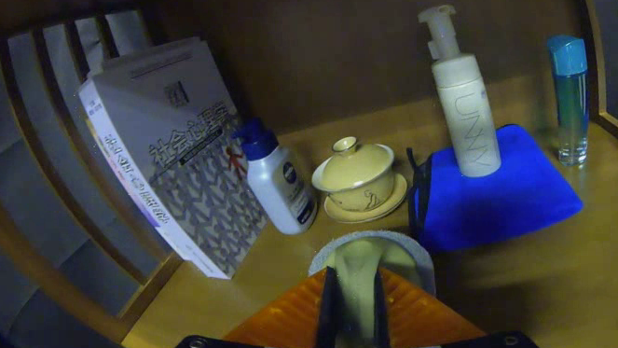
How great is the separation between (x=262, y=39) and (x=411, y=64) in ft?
0.58

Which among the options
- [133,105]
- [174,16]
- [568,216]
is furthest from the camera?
[174,16]

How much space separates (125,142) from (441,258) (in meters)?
0.27

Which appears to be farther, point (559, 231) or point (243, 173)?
point (243, 173)

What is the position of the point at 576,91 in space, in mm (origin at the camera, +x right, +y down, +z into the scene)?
(228, -74, 177)

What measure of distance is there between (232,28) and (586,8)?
1.363 feet

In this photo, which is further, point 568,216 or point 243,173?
point 243,173

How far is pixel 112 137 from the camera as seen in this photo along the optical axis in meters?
0.21

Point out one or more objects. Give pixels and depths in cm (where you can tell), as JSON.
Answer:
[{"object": "lidded yellow teacup", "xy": [358, 175], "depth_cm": 26.1}, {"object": "pale round ceramic saucer", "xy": [361, 258]}]

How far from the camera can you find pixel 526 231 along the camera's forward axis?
0.19 m

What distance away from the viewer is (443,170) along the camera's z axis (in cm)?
28.8

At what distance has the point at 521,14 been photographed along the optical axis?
22.2cm

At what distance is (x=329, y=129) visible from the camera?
37.2 cm

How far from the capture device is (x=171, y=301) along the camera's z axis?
0.28 m

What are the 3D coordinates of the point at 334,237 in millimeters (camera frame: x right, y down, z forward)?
(23, 71, 292)

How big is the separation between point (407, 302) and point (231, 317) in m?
0.20

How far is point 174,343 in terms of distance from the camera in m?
0.22

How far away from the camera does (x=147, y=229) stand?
315mm
